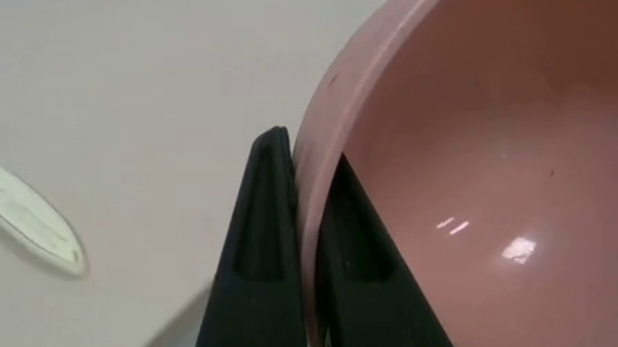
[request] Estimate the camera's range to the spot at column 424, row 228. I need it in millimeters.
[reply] It's about 160 mm away.
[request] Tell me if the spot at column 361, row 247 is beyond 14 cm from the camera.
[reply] No
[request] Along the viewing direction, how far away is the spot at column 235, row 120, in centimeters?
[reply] Somewhere near 33 cm.
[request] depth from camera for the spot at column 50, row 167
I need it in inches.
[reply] Roughly 11 in.
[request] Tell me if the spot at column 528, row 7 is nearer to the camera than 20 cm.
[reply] Yes
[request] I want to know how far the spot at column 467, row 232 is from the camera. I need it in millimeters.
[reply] 166 mm or so.
